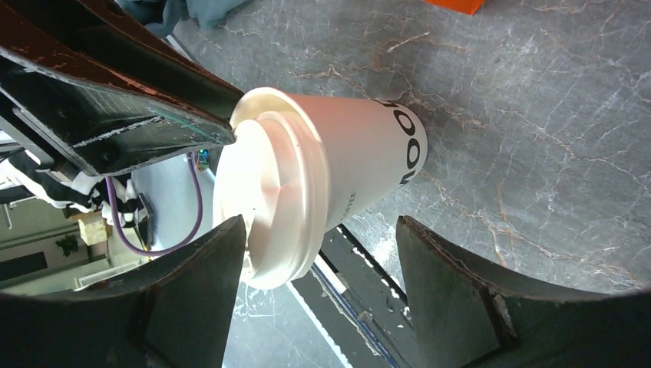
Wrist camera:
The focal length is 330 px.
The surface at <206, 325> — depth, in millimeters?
About 98 mm.
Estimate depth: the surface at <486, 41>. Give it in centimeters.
About 18.8 cm.
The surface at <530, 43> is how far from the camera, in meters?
About 0.173 m.
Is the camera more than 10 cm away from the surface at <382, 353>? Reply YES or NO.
YES.
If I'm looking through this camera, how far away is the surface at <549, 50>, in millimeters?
About 168 mm.
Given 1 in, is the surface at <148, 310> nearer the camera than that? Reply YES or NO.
NO.
